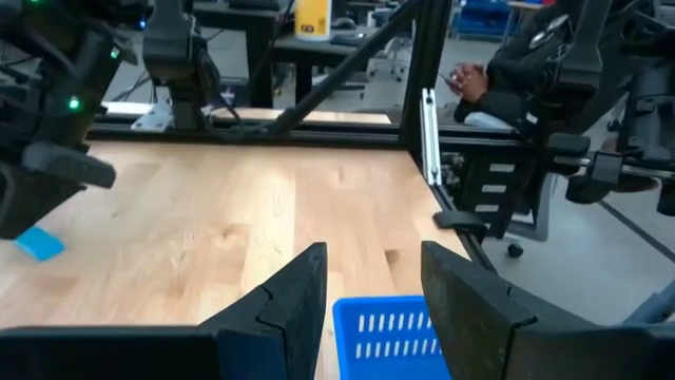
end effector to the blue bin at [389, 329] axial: 9.2 cm
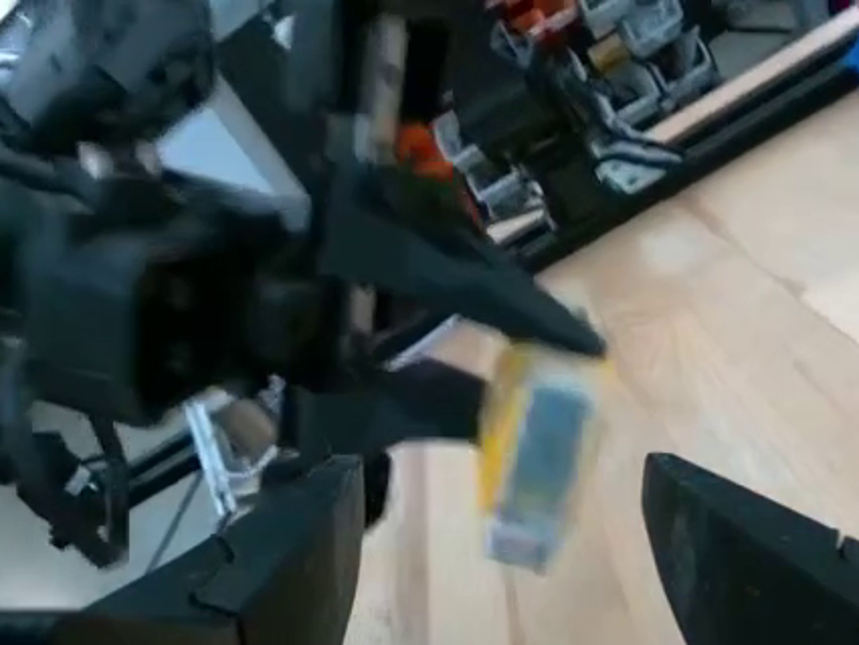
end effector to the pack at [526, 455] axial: 3.6 cm
